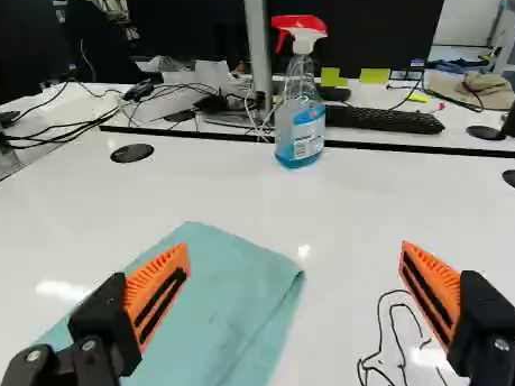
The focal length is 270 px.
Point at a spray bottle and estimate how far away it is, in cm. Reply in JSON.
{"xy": [301, 110], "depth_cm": 49.5}
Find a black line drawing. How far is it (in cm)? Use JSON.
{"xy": [386, 362], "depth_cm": 26.0}
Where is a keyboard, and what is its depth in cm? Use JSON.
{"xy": [339, 116], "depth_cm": 70.7}
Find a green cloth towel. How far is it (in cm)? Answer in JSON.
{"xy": [196, 385], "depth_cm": 23.5}
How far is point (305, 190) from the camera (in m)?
0.494
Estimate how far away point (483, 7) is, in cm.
396.6
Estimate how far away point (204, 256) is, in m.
0.347
